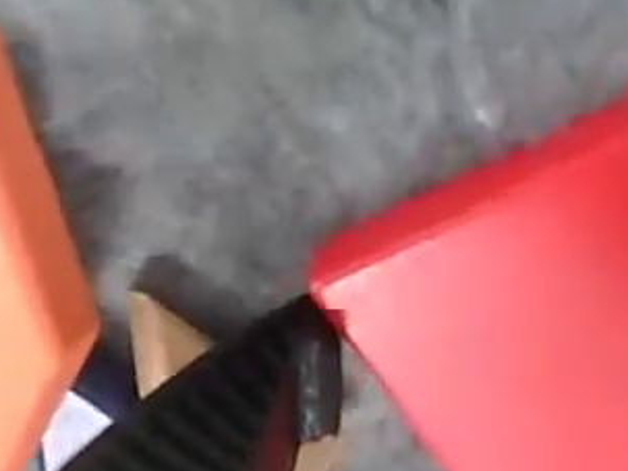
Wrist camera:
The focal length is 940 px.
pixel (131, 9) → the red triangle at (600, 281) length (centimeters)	5.9
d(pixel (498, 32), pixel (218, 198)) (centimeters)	3.8
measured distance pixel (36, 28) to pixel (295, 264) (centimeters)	4.0
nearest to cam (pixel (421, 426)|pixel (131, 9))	pixel (131, 9)
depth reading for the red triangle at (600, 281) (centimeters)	10.5
